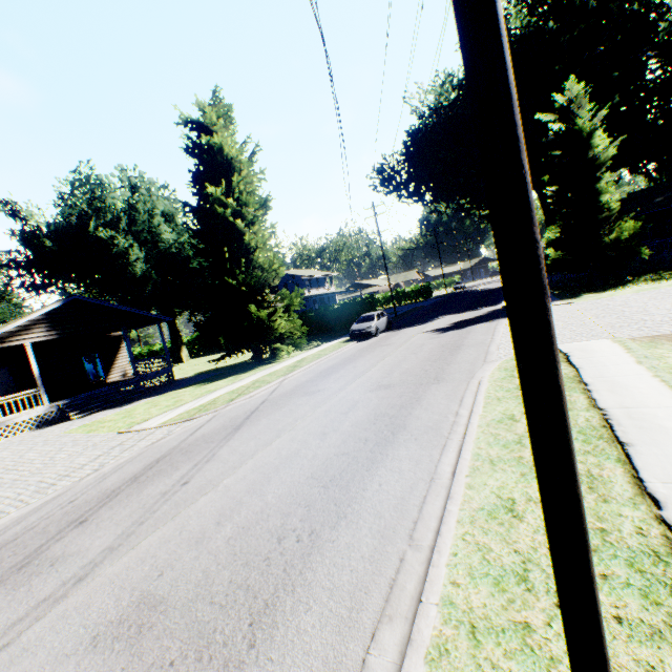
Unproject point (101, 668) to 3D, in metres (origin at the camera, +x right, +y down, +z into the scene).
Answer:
(-2.27, 3.21, 3.25)

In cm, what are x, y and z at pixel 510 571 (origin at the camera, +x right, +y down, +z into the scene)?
(165, 222, 317)

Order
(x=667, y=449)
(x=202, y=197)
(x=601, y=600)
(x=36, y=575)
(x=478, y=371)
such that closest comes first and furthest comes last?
(x=601, y=600)
(x=667, y=449)
(x=36, y=575)
(x=478, y=371)
(x=202, y=197)

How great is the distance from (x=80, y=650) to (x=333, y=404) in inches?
279

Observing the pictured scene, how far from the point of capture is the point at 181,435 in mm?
10383

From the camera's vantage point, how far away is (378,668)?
8.91 feet

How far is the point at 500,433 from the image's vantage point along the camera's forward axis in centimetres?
583

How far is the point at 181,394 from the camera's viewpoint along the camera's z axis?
59.7 ft

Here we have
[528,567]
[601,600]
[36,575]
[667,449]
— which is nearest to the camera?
[601,600]

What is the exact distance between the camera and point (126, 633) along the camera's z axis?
358 cm

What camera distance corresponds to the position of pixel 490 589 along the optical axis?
3.04 m

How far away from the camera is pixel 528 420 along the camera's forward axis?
189 cm

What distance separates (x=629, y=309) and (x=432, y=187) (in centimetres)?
4198

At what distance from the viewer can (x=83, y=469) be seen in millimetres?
9156

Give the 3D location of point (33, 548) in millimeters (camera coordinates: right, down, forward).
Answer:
(-5156, 3619, 5719)

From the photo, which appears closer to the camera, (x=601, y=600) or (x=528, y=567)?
(x=601, y=600)

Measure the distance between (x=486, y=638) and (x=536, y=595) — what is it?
608 millimetres

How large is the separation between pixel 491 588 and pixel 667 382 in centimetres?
595

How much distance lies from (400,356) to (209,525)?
10.9 meters

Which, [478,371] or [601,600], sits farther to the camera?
[478,371]

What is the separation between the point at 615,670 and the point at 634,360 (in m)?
7.64

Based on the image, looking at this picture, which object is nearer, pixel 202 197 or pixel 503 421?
pixel 503 421

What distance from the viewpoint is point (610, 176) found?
22250 mm
